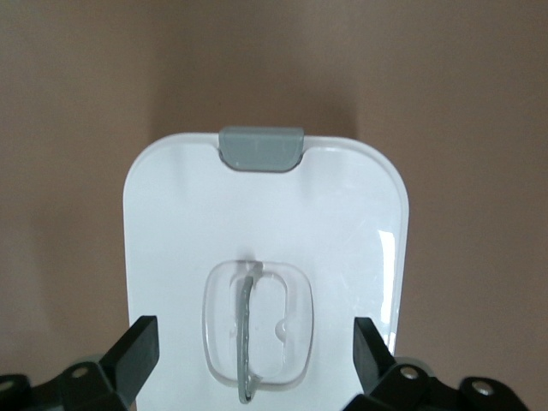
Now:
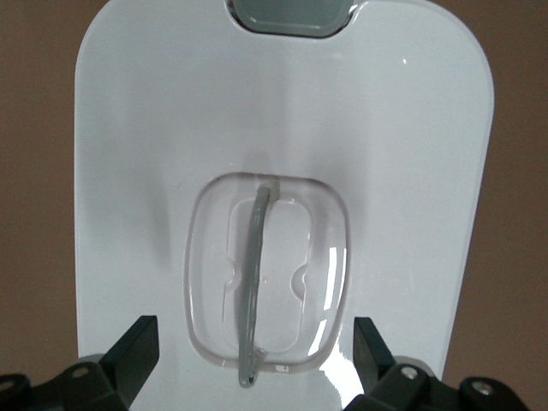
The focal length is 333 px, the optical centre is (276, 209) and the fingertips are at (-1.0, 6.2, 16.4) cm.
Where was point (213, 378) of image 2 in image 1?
[226, 396]
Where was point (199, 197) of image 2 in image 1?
[209, 276]
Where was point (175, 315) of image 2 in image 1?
[198, 354]
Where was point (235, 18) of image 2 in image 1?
[224, 162]
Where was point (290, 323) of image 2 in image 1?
[276, 357]
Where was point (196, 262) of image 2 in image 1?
[209, 318]
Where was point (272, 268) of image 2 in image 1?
[261, 321]
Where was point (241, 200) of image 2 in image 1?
[237, 277]
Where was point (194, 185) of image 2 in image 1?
[205, 268]
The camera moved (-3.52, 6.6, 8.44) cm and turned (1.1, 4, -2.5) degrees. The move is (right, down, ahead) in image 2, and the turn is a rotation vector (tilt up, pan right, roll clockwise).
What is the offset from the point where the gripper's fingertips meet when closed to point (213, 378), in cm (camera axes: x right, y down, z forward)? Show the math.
In image 1: (226, 396)
Lens distortion: small, but the parallax is too slight for a reliable depth
Depth ≈ 21.5 cm
Right of the camera = (x - centre x) · depth / focal length = (213 - 276) · 21.5 / 333 = -4.1 cm
Down from the camera = (y - centre y) · depth / focal length = (378 - 209) · 21.5 / 333 = 10.9 cm
From the fingertips = (right, down, depth) - fingertips = (-4.1, 10.9, 21.5) - (-1.0, 6.2, 16.4) = (-3.1, 4.7, 5.1) cm
Is that point where the fingertips would close? no
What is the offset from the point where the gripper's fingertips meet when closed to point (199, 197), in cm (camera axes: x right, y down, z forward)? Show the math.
In image 1: (209, 276)
Lens distortion: small
With the camera's turn undone = (209, 276) rotated by (-1.1, -4, 2.5) degrees = (181, 280)
Parallax in y = 280 - 197 = 83 px
Pixels from centre = 280 - 209 = 71 px
Depth = (focal length · move down - pixels from centre · move ahead) / parallax = (333 · 6.6 - 71 · 8.44) / 83 = (2197.8 - 599.24) / 83 = 1598.56 / 83 = 19.3 cm
Right of the camera = (x - centre x) · depth / focal length = (199 - 276) · 19.3 / 333 = -4.5 cm
Down from the camera = (y - centre y) · depth / focal length = (197 - 209) · 19.3 / 333 = -0.7 cm
From the fingertips = (right, down, depth) - fingertips = (-4.5, -0.7, 19.3) - (-1.0, 6.2, 16.4) = (-3.5, -6.9, 2.9) cm
Is that point where the fingertips would close? no
